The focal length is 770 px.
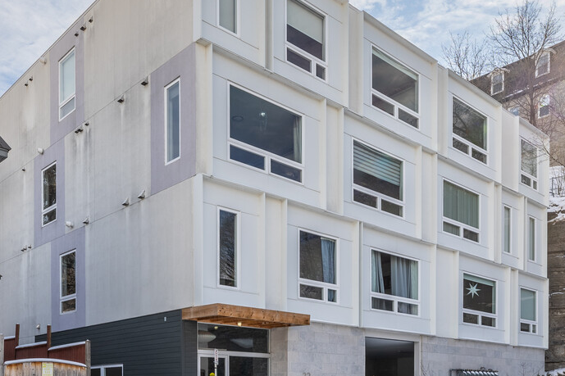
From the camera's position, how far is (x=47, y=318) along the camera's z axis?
23191mm

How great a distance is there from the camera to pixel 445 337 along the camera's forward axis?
25324 millimetres

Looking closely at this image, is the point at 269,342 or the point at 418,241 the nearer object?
the point at 269,342

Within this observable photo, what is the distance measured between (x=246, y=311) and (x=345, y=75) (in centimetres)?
800

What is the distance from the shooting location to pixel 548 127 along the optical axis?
48.8 meters

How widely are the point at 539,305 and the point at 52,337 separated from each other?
19.4m

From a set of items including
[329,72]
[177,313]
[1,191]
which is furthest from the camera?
[1,191]

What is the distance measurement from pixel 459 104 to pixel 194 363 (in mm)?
14892

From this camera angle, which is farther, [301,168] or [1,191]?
[1,191]

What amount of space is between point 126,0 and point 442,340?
14451 mm

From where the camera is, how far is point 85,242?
21.7 m

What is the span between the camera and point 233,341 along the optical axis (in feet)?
61.6

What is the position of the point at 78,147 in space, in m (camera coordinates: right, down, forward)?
(-6.03, -1.21, 22.74)

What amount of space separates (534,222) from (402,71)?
37.5ft

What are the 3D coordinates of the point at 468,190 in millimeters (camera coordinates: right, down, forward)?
(6657, 83, 27561)

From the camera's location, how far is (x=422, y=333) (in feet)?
79.4

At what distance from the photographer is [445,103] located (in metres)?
26.3

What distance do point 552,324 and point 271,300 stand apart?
18.1m

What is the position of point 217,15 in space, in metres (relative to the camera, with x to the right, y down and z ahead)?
(-1.57, -4.19, 18.52)

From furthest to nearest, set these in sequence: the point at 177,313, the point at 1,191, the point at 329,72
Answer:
1. the point at 1,191
2. the point at 329,72
3. the point at 177,313

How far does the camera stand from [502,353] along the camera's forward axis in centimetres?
2841

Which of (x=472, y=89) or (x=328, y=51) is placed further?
(x=472, y=89)

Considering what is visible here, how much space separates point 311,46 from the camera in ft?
69.7
